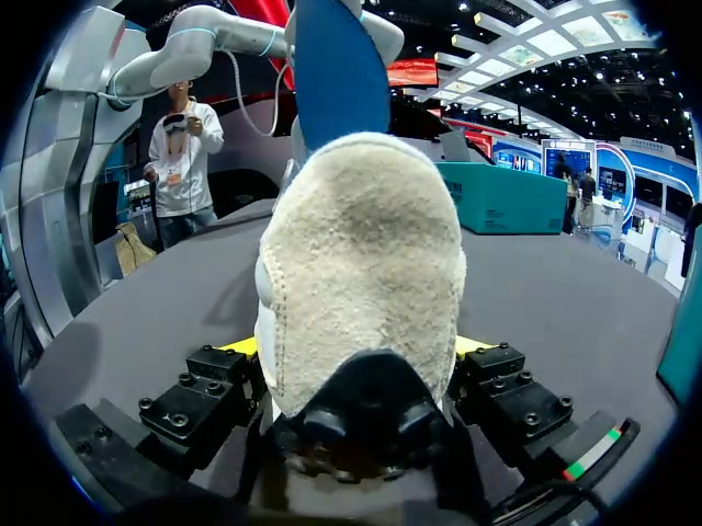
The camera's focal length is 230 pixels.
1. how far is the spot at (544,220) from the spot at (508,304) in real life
About 389 mm, straight-line.
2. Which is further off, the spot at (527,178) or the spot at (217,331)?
The spot at (527,178) is the more distant one.
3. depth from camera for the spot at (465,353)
I'd say 82 mm.
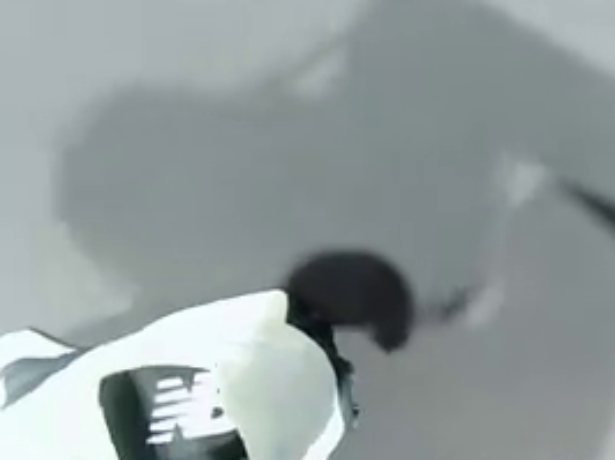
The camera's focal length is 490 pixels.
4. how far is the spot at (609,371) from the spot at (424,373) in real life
About 120 mm, straight-line.
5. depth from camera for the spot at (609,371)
I'd say 247 mm.
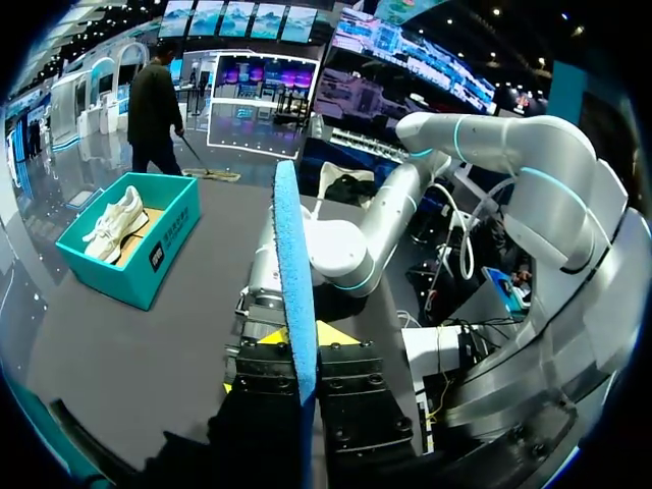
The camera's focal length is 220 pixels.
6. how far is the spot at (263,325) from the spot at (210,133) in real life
About 4712 mm, straight-line.
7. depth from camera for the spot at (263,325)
I'd say 277 mm.
